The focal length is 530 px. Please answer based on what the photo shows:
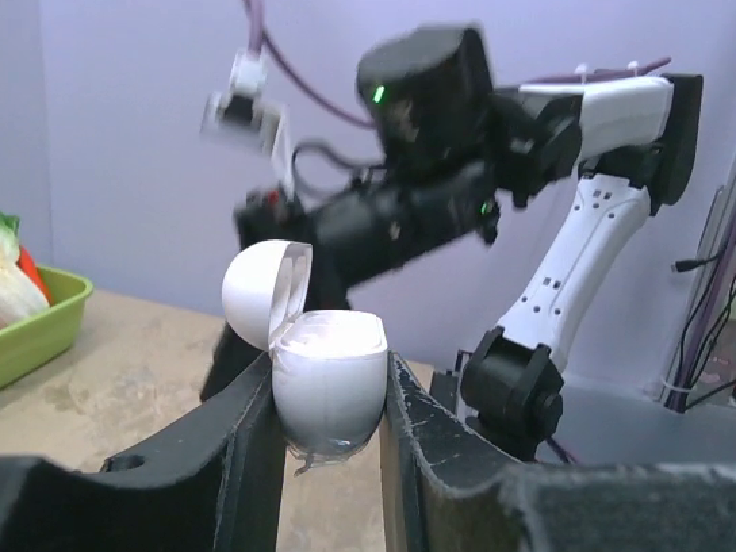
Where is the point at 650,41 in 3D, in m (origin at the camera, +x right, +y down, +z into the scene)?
(0.347, -0.289, 0.648)

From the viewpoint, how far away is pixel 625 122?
0.439 meters

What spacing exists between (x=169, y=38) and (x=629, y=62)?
2.089 feet

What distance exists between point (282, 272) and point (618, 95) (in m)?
0.401

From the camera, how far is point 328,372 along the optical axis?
10.0 cm

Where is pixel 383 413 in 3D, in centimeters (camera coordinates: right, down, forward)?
(0.3, 2.9, 11.1)

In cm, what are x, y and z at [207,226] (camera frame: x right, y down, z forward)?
(-25.6, -7.9, 83.9)

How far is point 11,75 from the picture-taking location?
77.0 centimetres

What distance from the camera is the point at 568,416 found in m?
0.674

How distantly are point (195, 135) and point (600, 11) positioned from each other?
58.2cm

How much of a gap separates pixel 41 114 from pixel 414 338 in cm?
69.5

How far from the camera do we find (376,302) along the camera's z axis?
2.680ft

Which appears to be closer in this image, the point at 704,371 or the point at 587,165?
the point at 587,165

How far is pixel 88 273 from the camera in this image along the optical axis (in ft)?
3.000

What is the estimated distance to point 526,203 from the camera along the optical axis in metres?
0.333

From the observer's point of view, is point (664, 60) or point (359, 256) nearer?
point (359, 256)

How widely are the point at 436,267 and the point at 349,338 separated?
68.2 cm

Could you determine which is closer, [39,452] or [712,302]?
[39,452]

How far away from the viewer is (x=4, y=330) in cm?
52.5

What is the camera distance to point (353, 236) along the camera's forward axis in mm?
299

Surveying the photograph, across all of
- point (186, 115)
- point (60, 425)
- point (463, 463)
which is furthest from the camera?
point (186, 115)

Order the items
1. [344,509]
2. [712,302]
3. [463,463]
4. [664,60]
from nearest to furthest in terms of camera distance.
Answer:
[463,463] < [344,509] < [664,60] < [712,302]

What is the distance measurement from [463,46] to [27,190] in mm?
832
